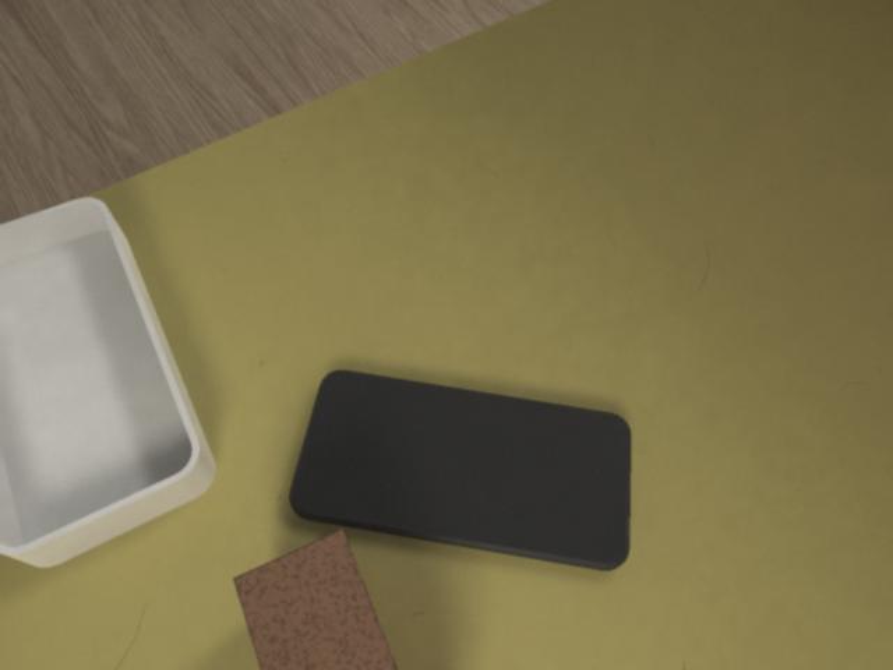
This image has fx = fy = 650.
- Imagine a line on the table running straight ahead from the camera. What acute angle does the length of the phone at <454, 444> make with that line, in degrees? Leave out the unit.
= 85
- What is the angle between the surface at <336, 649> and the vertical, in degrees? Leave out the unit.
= 90
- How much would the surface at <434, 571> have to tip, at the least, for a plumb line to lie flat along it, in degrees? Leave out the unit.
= 90
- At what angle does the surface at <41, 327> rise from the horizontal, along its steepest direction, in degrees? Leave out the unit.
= 0
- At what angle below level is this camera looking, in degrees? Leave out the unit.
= 60
